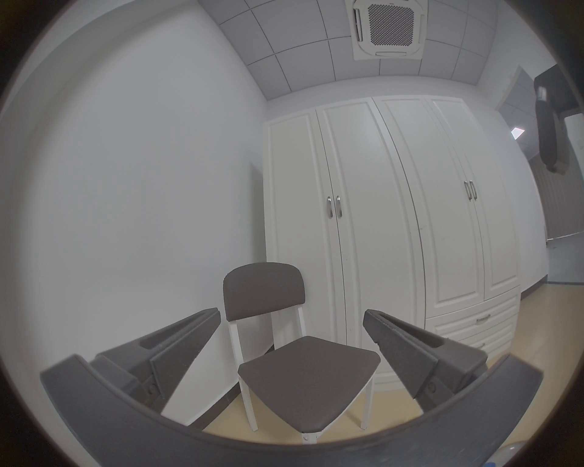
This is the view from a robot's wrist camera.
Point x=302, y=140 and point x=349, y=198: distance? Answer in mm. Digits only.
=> 474
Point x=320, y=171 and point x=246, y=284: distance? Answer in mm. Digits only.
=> 673
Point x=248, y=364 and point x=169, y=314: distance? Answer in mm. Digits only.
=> 359
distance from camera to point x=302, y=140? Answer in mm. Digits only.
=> 881
